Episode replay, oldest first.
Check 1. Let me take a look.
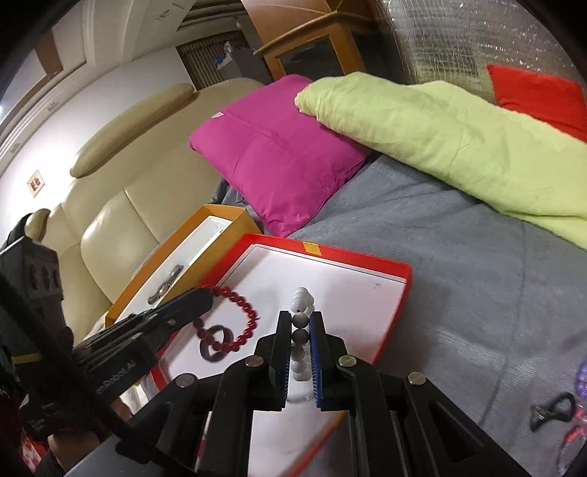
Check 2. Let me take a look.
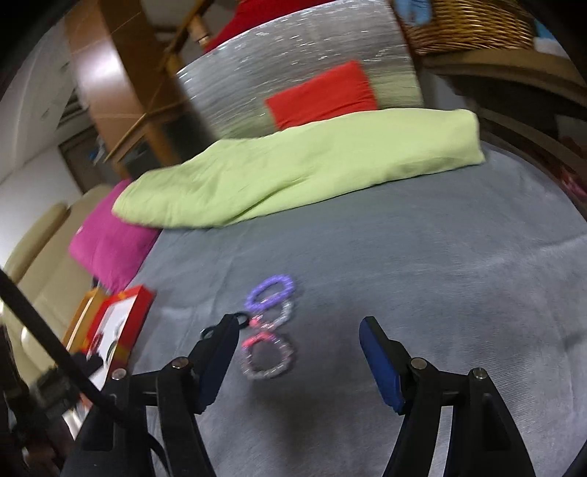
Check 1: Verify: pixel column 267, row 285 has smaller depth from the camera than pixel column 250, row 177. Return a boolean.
true
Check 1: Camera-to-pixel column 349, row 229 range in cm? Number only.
31.0
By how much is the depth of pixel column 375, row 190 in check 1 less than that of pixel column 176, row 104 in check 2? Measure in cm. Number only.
42.6
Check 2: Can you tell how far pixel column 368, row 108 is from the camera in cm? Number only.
63.1
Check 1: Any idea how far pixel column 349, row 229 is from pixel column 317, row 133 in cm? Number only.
19.8
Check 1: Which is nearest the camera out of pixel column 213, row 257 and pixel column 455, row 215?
pixel column 455, row 215
